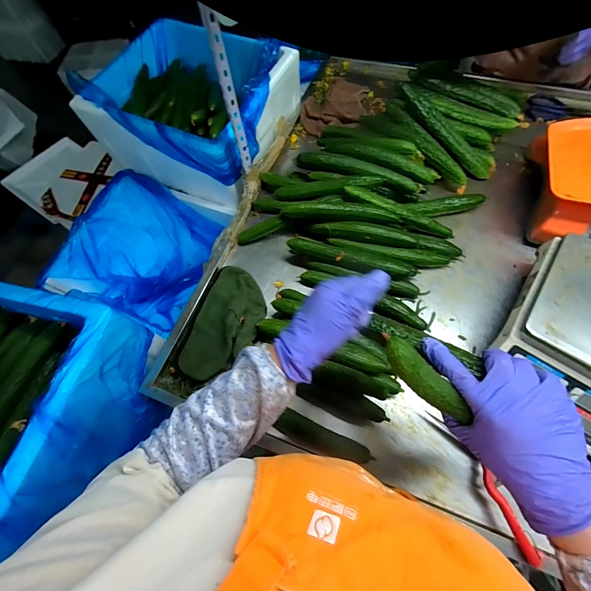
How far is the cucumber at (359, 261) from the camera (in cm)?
59.2
